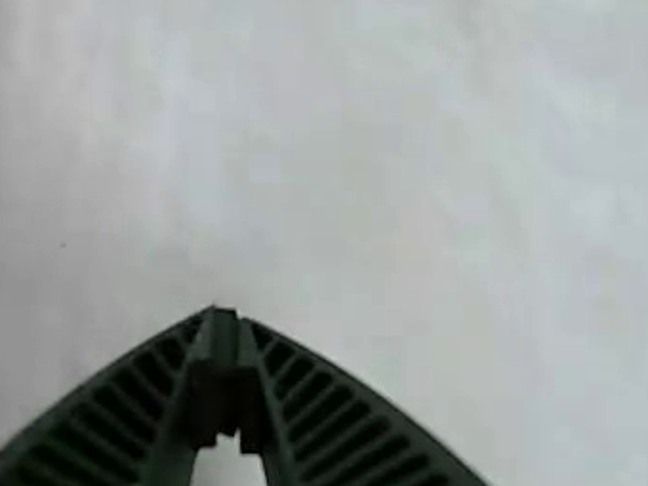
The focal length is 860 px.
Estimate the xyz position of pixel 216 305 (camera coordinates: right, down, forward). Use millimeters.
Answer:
(-18, 10, 142)

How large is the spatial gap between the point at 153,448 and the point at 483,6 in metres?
0.089

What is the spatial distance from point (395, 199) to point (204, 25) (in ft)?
0.147

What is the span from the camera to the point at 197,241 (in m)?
0.144

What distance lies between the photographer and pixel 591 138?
5.43 inches

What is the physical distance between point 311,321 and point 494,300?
2.9cm

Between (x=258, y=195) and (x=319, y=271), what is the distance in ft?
0.054

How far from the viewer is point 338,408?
0.342ft

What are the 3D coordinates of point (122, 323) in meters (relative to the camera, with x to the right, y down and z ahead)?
(-0.034, 0.014, 0.144)

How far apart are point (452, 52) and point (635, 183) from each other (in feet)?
0.116

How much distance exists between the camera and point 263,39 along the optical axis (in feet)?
0.477

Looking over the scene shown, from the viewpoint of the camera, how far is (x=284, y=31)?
0.476 feet

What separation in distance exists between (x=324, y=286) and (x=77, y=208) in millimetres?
45

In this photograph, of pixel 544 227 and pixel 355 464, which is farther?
pixel 544 227

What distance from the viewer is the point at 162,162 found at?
0.146 metres

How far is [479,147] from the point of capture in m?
0.140

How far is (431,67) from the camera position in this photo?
14.2cm

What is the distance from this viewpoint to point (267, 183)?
143 millimetres

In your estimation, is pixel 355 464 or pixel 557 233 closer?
pixel 355 464

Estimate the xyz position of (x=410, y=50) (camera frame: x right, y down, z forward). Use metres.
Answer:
(0.014, -0.032, 0.142)

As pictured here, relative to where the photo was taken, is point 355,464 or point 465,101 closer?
point 355,464
